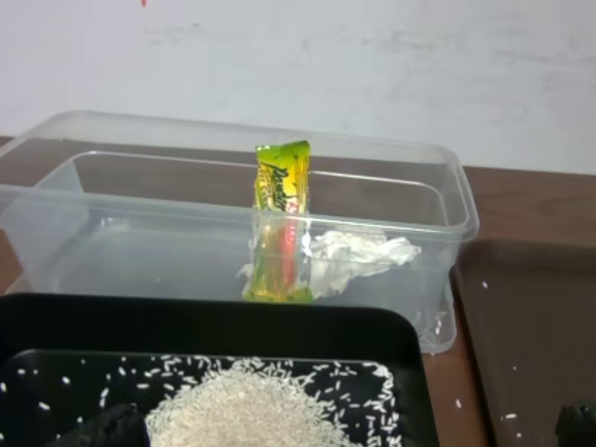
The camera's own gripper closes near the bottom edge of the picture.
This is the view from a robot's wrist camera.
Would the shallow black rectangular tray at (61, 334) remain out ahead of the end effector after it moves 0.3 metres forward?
no

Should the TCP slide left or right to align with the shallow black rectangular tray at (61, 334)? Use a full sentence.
To line up with the shallow black rectangular tray at (61, 334), the gripper must shift left.

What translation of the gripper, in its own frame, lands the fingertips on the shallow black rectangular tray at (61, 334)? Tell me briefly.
Move 0.186 metres left, 0.103 metres down and 0.180 metres forward.

